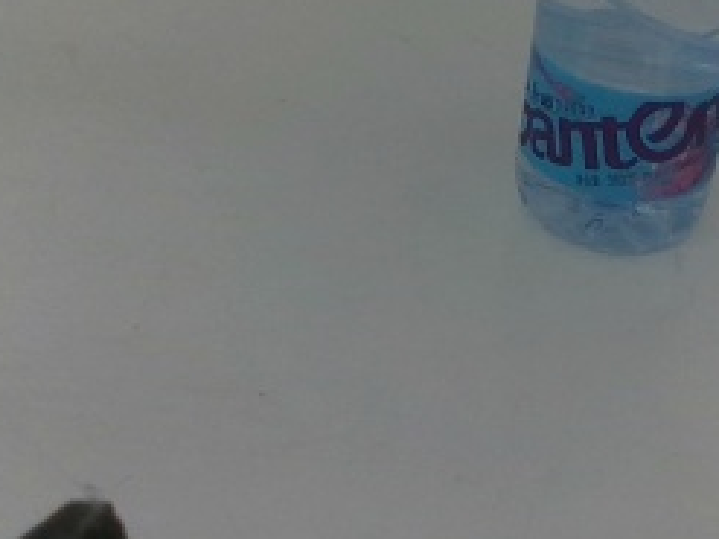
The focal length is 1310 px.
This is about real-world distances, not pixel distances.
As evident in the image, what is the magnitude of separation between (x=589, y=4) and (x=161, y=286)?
152mm

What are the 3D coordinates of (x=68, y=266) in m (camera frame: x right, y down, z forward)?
(-0.086, -0.001, 0.399)

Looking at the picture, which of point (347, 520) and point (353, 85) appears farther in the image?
point (353, 85)

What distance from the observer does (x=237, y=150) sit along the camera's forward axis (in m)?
0.461

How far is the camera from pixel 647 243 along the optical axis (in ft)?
1.387

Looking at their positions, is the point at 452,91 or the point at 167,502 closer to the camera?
the point at 167,502

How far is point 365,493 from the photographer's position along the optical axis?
0.329 metres

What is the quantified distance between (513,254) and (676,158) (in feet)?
0.197

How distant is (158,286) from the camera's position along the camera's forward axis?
0.394m

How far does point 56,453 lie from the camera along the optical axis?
0.334m

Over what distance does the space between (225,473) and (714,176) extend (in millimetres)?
231

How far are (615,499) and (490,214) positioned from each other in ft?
0.439

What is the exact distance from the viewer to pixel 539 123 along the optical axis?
16.24 inches

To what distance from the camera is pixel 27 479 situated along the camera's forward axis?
1.070 feet

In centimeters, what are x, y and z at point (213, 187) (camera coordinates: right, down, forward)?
(-4.8, -2.7, 44.0)

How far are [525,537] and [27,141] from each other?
23.1 cm

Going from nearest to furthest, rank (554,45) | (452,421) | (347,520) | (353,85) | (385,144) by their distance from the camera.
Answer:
(347,520) → (452,421) → (554,45) → (385,144) → (353,85)

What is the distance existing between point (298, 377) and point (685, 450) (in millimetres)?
107

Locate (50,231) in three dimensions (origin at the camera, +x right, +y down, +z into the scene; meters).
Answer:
(-0.094, -0.012, 0.412)

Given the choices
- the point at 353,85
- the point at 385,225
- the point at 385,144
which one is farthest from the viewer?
the point at 353,85

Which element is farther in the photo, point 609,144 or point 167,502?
point 609,144

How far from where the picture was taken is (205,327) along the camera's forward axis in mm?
379

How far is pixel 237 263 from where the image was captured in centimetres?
40.6
